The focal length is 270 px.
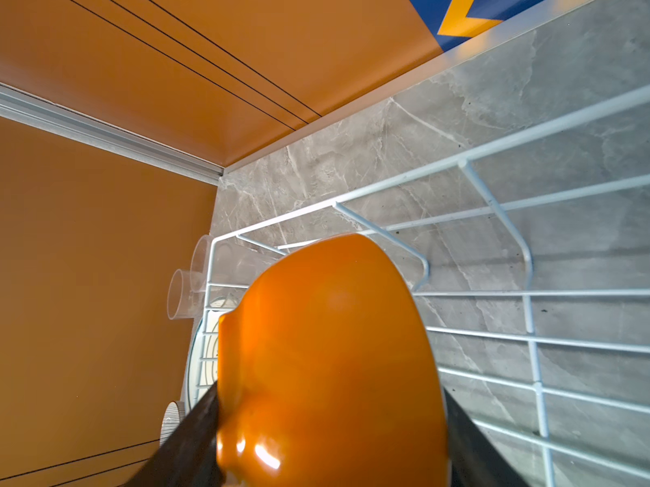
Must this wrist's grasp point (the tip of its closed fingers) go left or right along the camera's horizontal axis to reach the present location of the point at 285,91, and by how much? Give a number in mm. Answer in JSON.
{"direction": "left", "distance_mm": 58}

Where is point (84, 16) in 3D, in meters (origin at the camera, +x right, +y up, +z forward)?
(-0.282, 0.249, 0.315)

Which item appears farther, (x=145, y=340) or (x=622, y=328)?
(x=145, y=340)

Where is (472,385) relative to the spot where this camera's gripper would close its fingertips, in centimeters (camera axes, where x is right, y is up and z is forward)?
(11.0, -5.0, 10.8)

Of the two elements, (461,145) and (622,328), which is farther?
(461,145)

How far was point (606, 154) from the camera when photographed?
0.557 feet

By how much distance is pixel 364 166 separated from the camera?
32.3 centimetres

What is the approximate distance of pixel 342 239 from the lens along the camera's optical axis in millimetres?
97

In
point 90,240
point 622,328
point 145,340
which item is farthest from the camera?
point 145,340

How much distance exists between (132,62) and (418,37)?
1.261 feet

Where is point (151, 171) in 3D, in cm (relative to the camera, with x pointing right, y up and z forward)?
(-41.4, 16.2, 65.1)

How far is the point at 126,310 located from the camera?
62.1cm

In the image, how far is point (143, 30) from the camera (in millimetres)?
323

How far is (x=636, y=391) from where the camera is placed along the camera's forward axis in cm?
14.6

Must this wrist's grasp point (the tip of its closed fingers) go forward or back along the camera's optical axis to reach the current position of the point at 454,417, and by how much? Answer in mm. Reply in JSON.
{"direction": "back", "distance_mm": 22}

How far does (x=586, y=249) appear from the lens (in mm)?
170

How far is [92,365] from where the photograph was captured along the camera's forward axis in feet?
1.918

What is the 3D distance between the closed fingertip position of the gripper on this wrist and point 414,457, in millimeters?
34

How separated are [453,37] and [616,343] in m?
0.282

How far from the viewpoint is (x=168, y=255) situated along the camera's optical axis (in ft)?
2.216

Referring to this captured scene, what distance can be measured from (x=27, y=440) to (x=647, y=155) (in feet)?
3.032

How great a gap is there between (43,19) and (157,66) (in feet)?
0.395

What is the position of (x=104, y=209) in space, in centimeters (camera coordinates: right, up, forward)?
(-47.8, 7.0, 59.3)

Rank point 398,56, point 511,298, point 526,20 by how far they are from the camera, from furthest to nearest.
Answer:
point 398,56
point 526,20
point 511,298

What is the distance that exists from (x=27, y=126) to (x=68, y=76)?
18.3 cm

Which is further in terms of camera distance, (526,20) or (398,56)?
(398,56)

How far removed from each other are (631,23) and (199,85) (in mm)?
463
